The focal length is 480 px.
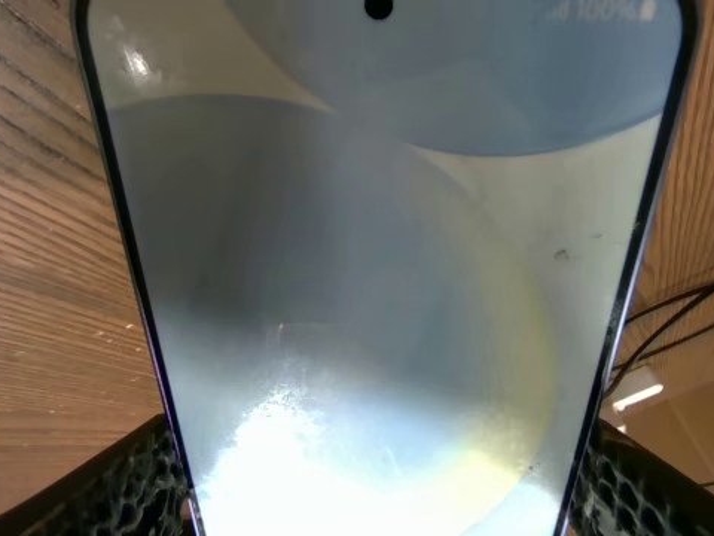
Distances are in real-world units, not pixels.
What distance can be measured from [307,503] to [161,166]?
66mm

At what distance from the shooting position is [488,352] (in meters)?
0.075

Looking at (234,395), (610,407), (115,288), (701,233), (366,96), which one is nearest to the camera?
(366,96)

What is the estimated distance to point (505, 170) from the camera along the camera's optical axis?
0.207ft

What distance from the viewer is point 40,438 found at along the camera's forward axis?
248mm

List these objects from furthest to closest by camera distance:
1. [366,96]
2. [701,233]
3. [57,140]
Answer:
[701,233], [57,140], [366,96]

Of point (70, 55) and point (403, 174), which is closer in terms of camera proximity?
point (403, 174)

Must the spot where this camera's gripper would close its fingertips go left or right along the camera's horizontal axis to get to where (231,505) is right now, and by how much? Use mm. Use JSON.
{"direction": "left", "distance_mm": 29}

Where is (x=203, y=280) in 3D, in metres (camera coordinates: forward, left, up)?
(0.073, 0.023, -0.002)

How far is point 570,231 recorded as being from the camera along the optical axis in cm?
6.6

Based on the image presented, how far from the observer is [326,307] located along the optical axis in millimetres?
74

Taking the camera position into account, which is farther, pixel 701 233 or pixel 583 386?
pixel 701 233

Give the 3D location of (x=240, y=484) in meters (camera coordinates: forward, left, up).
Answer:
(0.091, 0.022, -0.040)

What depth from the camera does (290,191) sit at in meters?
0.067

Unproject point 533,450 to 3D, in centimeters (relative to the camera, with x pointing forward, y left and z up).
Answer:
(8.2, -3.1, -3.2)

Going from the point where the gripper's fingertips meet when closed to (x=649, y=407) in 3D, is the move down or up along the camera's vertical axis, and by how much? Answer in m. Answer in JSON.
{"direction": "down", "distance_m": 0.218}

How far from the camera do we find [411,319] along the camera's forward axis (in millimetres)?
74

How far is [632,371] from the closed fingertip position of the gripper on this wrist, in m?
0.514

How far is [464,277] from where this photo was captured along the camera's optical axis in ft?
0.230

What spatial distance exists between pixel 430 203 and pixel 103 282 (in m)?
0.134

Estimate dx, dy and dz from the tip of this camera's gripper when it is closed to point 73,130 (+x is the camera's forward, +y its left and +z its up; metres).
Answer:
(0.020, 0.070, 0.066)

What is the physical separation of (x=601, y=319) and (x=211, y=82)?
6.4 cm

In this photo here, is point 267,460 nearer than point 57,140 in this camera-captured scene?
Yes

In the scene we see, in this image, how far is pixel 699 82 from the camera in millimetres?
155

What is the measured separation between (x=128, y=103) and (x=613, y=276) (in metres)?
0.070

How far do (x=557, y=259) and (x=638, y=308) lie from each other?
12.67 inches

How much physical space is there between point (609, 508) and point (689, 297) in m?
0.338
